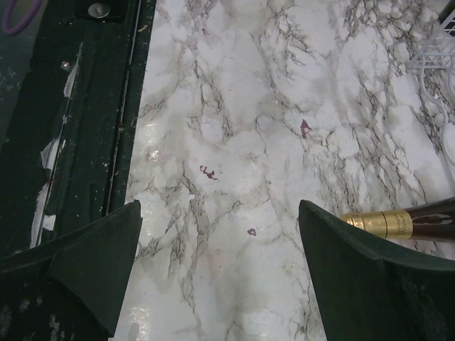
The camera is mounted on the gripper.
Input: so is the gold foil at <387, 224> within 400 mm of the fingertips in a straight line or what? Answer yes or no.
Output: Yes
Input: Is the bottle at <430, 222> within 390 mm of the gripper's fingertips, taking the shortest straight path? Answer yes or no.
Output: Yes
